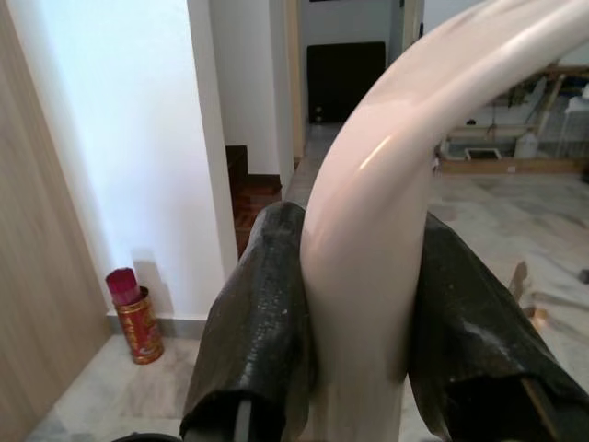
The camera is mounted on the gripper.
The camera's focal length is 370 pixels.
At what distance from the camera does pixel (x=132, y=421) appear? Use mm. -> around 949mm
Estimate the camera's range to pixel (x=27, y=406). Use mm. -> around 921mm
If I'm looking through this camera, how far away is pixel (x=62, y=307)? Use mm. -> around 1033mm
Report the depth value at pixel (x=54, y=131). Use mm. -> around 982mm
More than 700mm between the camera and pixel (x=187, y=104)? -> yep
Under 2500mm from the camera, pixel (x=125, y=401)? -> yep
